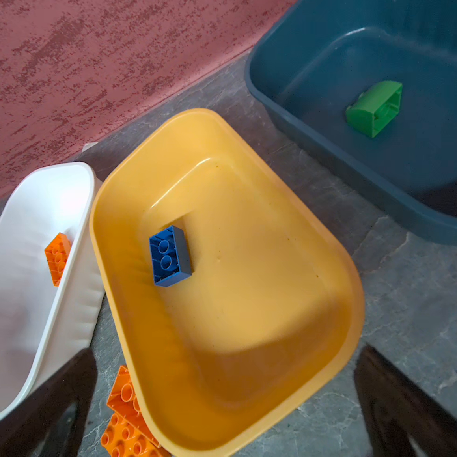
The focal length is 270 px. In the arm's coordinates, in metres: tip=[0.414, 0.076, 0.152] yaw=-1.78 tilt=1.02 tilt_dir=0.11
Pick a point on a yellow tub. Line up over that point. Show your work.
Yellow tub: at (235, 341)
Where the gripper would land: (297, 361)
Error right in the image ≈ -0.050 m
Error up in the image ≈ 0.014 m
Image right, in the arm's axes = (cos(yaw), sin(yaw)) = (cos(-1.78), sin(-1.78)) = (-0.208, -0.978)
Image up, in the arm's axes = (-sin(yaw), cos(yaw)) = (0.978, -0.208)
Move = error right * image right + error up * image up = -0.050 * (-0.208, -0.978) + 0.014 * (0.978, -0.208) = (0.024, 0.046) m
Target = tip + move = (0.414, 0.076) + (0.024, 0.046) = (0.438, 0.122) m
Distance to move = sqrt(0.024^2 + 0.046^2) = 0.052 m
Lined up before the move (within 0.02 m)? 0.052 >= 0.02, so no
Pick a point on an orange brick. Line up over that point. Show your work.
Orange brick: at (57, 250)
Where the gripper would land: (297, 361)
Error right in the image ≈ -0.298 m
Error up in the image ≈ 0.123 m
Image right, in the arm's axes = (cos(yaw), sin(yaw)) = (cos(-1.78), sin(-1.78)) = (-0.208, -0.978)
Image up, in the arm's axes = (-sin(yaw), cos(yaw)) = (0.978, -0.208)
Move = error right * image right + error up * image up = -0.298 * (-0.208, -0.978) + 0.123 * (0.978, -0.208) = (0.182, 0.266) m
Target = tip + move = (0.414, 0.076) + (0.182, 0.266) = (0.596, 0.342) m
Distance to move = sqrt(0.182^2 + 0.266^2) = 0.322 m
Lined up before the move (within 0.02 m)? 0.322 >= 0.02, so no
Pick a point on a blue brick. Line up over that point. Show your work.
Blue brick: at (170, 255)
Where the gripper would land: (297, 361)
Error right in the image ≈ -0.111 m
Error up in the image ≈ 0.088 m
Image right, in the arm's axes = (cos(yaw), sin(yaw)) = (cos(-1.78), sin(-1.78)) = (-0.208, -0.978)
Image up, in the arm's axes = (-sin(yaw), cos(yaw)) = (0.978, -0.208)
Move = error right * image right + error up * image up = -0.111 * (-0.208, -0.978) + 0.088 * (0.978, -0.208) = (0.109, 0.090) m
Target = tip + move = (0.414, 0.076) + (0.109, 0.090) = (0.523, 0.166) m
Distance to move = sqrt(0.109^2 + 0.090^2) = 0.141 m
Lined up before the move (within 0.02 m)? 0.141 >= 0.02, so no
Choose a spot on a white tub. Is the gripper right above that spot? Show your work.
White tub: at (25, 323)
Where the gripper would land: (297, 361)
Error right in the image ≈ -0.342 m
Error up in the image ≈ 0.041 m
Image right, in the arm's axes = (cos(yaw), sin(yaw)) = (cos(-1.78), sin(-1.78)) = (-0.208, -0.978)
Image up, in the arm's axes = (-sin(yaw), cos(yaw)) = (0.978, -0.208)
Move = error right * image right + error up * image up = -0.342 * (-0.208, -0.978) + 0.041 * (0.978, -0.208) = (0.111, 0.326) m
Target = tip + move = (0.414, 0.076) + (0.111, 0.326) = (0.525, 0.402) m
Distance to move = sqrt(0.111^2 + 0.326^2) = 0.344 m
Lined up (within 0.02 m)? 0.344 >= 0.02, so no
